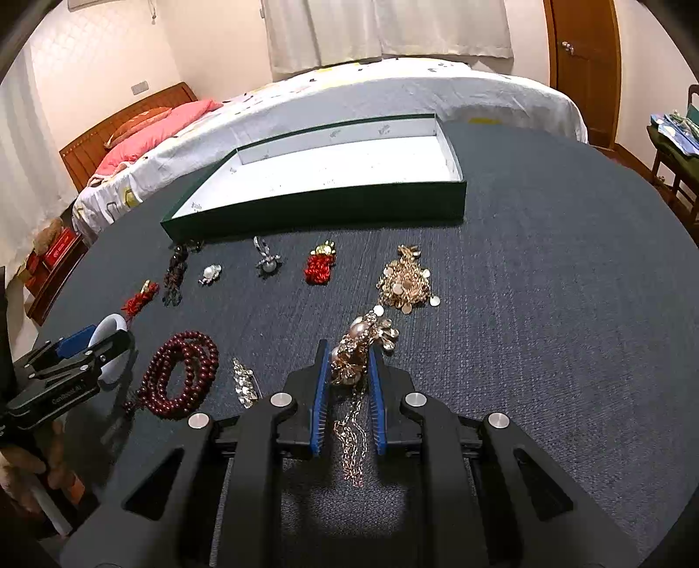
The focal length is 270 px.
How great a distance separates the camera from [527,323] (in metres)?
0.13

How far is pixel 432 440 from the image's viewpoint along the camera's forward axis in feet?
0.20

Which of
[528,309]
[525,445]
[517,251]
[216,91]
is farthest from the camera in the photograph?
[216,91]

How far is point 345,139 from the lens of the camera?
0.36 metres

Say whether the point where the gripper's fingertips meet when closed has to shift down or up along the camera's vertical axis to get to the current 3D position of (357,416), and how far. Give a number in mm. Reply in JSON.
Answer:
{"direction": "down", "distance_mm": 30}

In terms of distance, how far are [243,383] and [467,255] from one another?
0.554ft

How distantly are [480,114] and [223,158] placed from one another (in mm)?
500

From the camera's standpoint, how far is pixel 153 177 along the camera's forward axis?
0.66 m

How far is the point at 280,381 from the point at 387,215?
0.15 m

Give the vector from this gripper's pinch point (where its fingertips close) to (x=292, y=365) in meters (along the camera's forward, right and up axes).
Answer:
(0.019, -0.035, -0.012)

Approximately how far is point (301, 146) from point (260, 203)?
8.35 inches

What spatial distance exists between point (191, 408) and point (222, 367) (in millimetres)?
36

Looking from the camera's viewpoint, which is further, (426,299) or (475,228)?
(475,228)

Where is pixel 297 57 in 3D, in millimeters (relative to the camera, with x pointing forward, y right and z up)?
(1372, -367, 1567)

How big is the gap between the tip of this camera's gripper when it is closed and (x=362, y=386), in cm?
1.9

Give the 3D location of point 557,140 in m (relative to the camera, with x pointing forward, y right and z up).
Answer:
(0.319, 0.368, 0.251)

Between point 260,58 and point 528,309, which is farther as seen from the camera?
point 260,58

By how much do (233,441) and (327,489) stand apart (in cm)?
6.7

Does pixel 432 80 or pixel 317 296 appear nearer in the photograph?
pixel 317 296

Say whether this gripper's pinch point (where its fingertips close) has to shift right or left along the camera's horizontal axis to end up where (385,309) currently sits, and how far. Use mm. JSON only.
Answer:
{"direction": "right", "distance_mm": 21}

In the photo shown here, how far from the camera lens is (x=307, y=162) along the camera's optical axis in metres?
0.34

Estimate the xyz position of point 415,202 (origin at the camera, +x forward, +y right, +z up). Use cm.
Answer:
(19.8, 5.1, 6.1)

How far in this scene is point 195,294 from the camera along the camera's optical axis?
8.31 inches

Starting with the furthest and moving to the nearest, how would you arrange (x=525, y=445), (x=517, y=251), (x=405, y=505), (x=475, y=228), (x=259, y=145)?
1. (x=259, y=145)
2. (x=475, y=228)
3. (x=517, y=251)
4. (x=405, y=505)
5. (x=525, y=445)

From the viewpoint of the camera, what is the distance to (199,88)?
1582 mm

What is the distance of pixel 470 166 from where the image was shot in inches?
10.63

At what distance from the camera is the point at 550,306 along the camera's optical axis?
135mm
